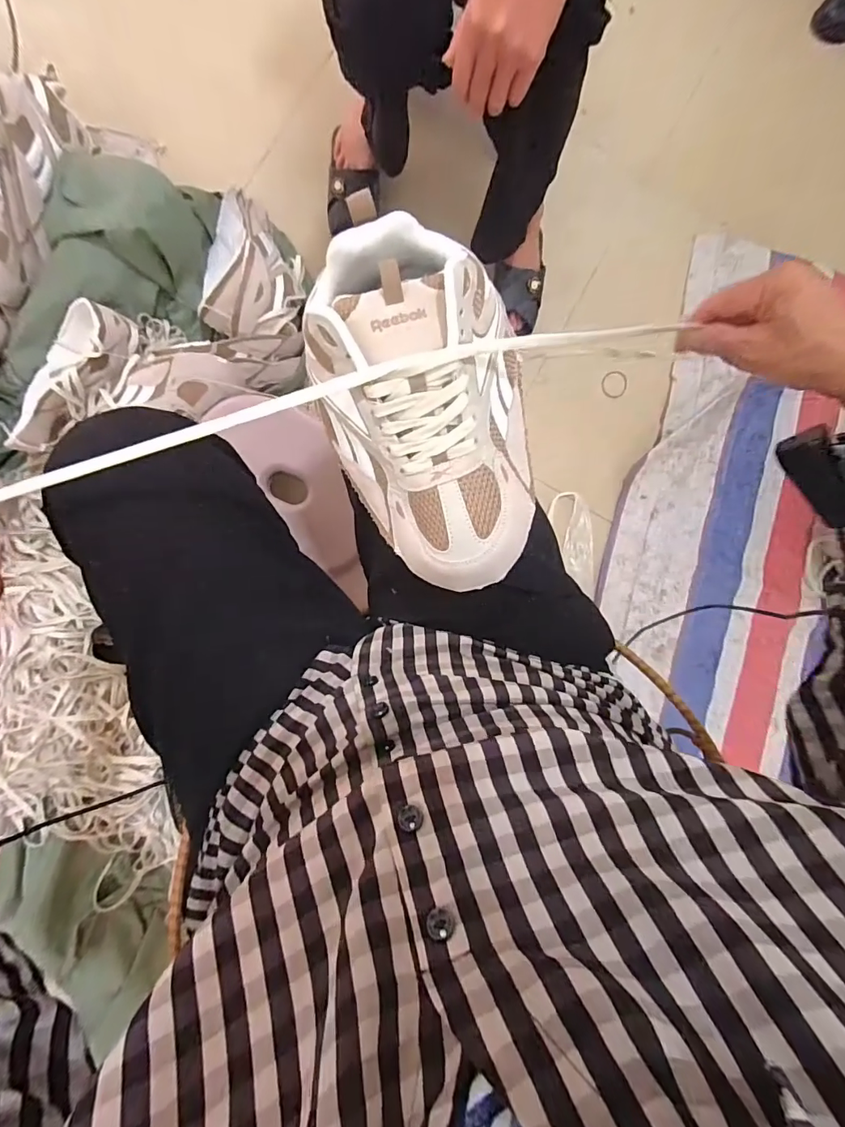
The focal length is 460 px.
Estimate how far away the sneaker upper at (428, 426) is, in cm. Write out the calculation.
Endpoints: (367, 223), (489, 586)
Real size: about 25.3 cm
Size in the image = sqrt((489 - 367)^2 + (586 - 223)^2) = 383 px
Distance = focal length * real size / size in the image = 460 * 25.3 / 383 = 30.4 cm
